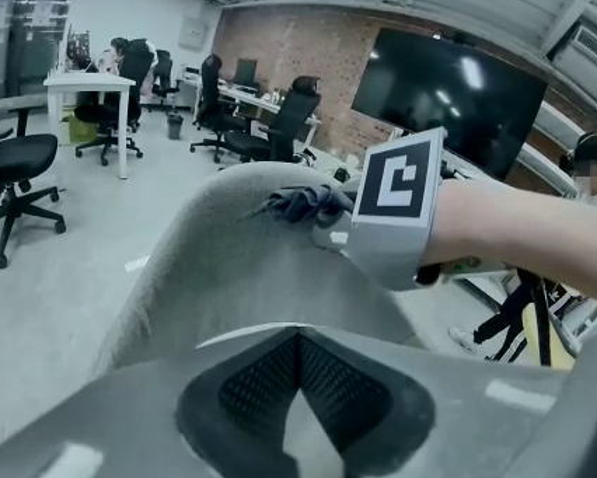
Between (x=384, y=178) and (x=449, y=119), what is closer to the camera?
(x=384, y=178)

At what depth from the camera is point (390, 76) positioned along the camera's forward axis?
1177mm

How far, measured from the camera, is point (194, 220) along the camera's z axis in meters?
0.201

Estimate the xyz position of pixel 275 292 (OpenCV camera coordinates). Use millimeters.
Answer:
(-35, 82, 321)

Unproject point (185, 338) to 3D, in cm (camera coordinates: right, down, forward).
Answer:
(-15.0, 13.6, 25.2)

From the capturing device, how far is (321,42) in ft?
7.298

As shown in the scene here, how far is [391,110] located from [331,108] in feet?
4.989

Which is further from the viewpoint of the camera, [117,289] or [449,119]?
[449,119]

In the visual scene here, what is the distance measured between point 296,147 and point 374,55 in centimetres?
179.5

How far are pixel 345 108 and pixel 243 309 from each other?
283.8 centimetres

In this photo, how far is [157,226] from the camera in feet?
3.617

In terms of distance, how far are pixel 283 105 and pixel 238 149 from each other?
2.134ft

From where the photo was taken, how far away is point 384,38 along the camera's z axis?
43.28 inches

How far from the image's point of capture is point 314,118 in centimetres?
258.2

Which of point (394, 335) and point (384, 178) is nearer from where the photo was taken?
point (384, 178)

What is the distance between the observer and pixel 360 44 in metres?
1.990

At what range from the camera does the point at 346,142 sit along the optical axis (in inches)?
100.43

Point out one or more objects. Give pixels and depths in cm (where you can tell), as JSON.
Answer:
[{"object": "brick wall", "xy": [321, 56], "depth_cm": 230.7}, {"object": "white desk", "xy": [94, 83]}, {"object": "large dark screen", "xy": [461, 108], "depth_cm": 94.7}]
